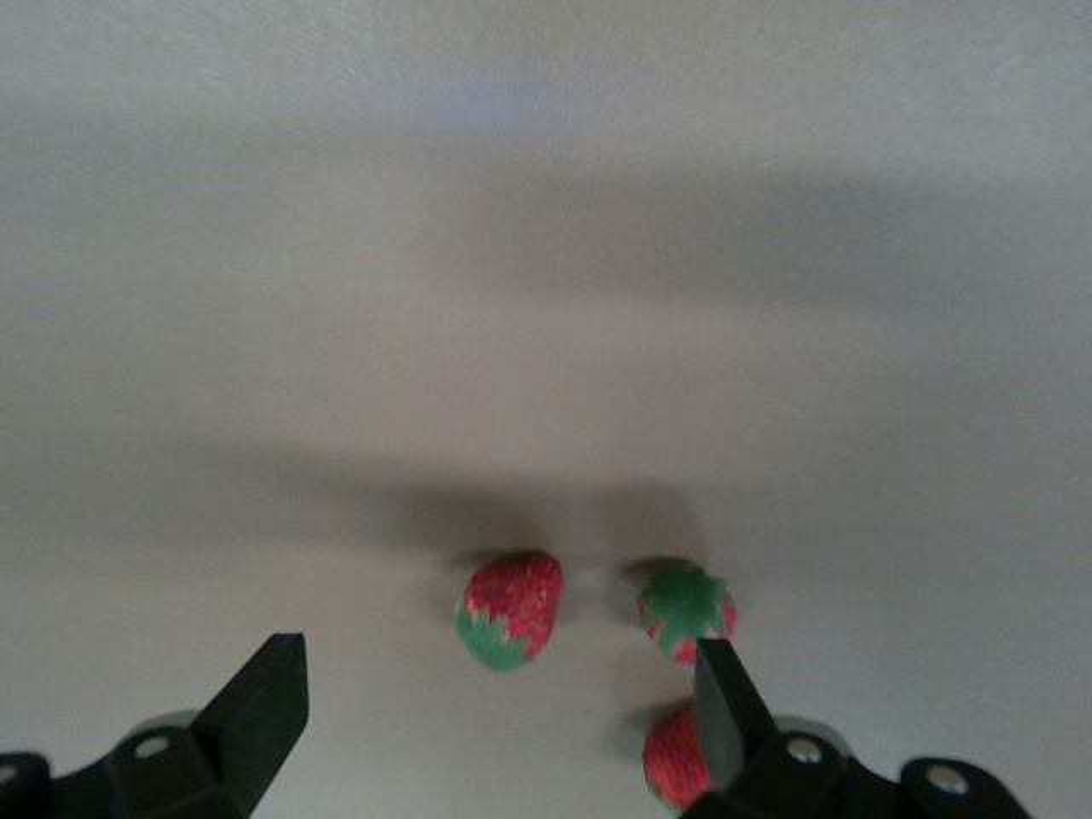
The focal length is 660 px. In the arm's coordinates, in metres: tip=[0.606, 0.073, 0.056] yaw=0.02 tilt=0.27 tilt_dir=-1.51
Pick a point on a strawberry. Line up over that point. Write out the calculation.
Strawberry: at (505, 613)
Going straight down, the gripper lands at: (513, 523)
Gap right in the picture ≈ -0.002 m
Gap up in the picture ≈ -0.018 m
Picture right, in the arm's axes = (cos(yaw), sin(yaw)) = (cos(0.02), sin(0.02)) = (1.000, 0.020)
Picture up, in the arm's axes = (-sin(yaw), cos(yaw)) = (-0.020, 1.000)
Move = gap right × picture right + gap up × picture up = -0.002 × (1.000, 0.020) + (-0.018) × (-0.020, 1.000) = (-0.002, -0.018) m
Goal = tip + move = (0.606, 0.073) + (-0.002, -0.018) = (0.604, 0.055) m
Distance to move = √((-0.002)² + (-0.018)²) = 0.018 m
Lined up before moving (within 0.02 m)? 0.018 < 0.02, so yes
